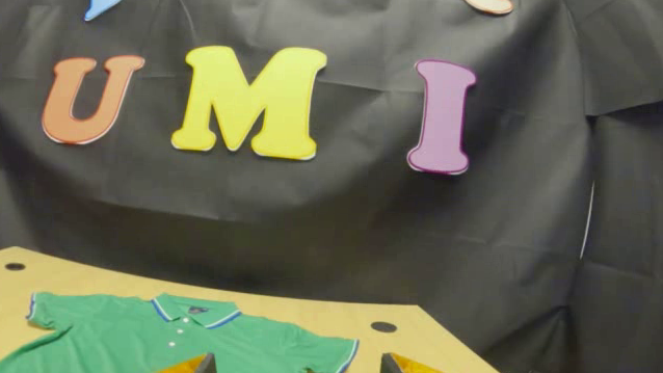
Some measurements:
The camera's distance to the spot at pixel (342,131) comes out to seventy-six centimetres.
The scene depth at the spot at pixel (203,278) is seventy-five centimetres.
The real-world distance between the spot at pixel (299,303) and the spot at pixel (371,222) is approximately twenty-seven centimetres.
